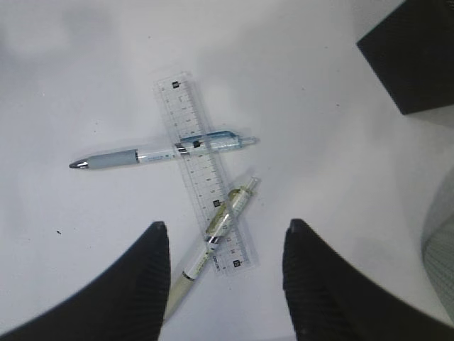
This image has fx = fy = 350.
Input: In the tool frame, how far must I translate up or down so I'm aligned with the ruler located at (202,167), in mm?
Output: Move 54 millimeters down.
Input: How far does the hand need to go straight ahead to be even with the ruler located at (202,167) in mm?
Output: Something like 160 millimeters.
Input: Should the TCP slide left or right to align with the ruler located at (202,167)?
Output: That's left.
